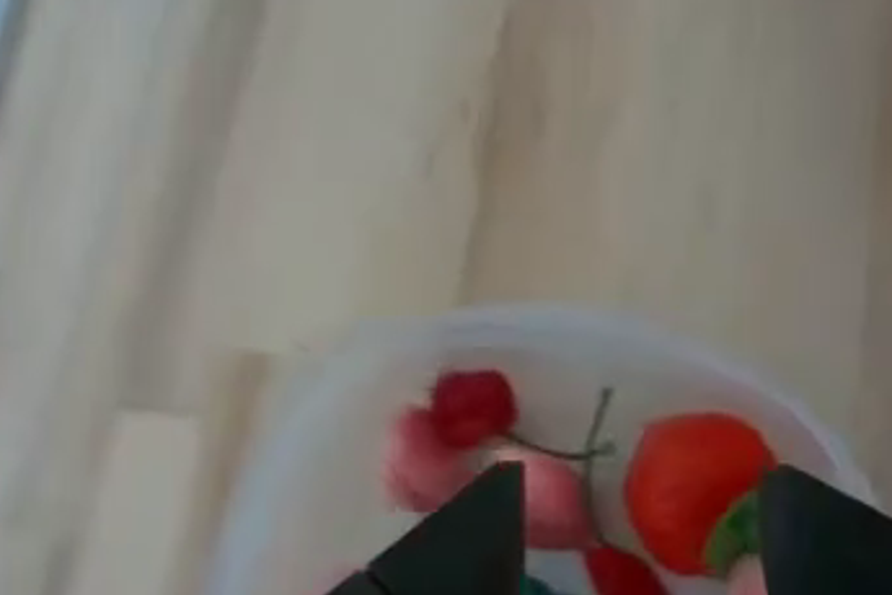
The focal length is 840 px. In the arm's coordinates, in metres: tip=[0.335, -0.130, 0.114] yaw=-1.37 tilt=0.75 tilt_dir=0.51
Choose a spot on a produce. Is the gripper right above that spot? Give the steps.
Produce: pixel (696, 485)
Going straight down, the gripper lands at: (726, 586)
Offset right in the picture: about -0.004 m
Offset up in the picture: about 0.022 m
Picture right, in the arm's axes = (cos(yaw), sin(yaw)) = (cos(-1.37), sin(-1.37)) = (0.199, -0.980)
Picture up, in the arm's axes = (-sin(yaw), cos(yaw)) = (0.980, 0.199)
Move = offset right * picture right + offset up * picture up = -0.004 * (0.199, -0.980) + 0.022 * (0.980, 0.199) = (0.021, 0.008) m
New position = tip + move = (0.335, -0.130) + (0.021, 0.008) = (0.356, -0.122) m
Length of the move = sqrt(0.021^2 + 0.008^2) = 0.022 m
Lined up (within 0.02 m)? 0.022 >= 0.02, so no
